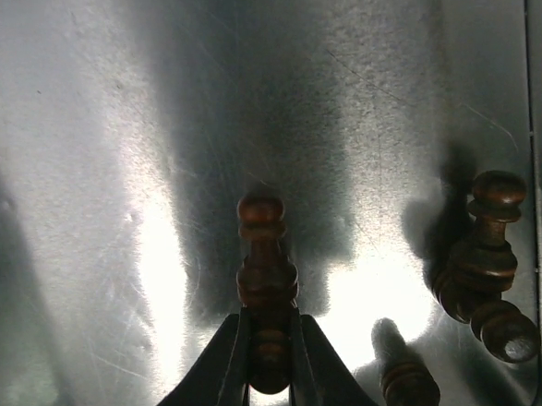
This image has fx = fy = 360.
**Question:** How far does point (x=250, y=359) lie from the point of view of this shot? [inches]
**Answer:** Roughly 3.2 inches.

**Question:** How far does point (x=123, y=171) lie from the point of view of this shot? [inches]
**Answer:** Roughly 3.9 inches.

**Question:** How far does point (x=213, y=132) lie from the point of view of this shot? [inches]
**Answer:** Roughly 3.8 inches.

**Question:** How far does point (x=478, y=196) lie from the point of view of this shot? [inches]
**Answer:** Roughly 3.5 inches.

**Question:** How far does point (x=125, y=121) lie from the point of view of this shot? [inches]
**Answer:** Roughly 3.7 inches.

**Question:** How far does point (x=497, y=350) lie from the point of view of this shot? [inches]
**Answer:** Roughly 3.2 inches.

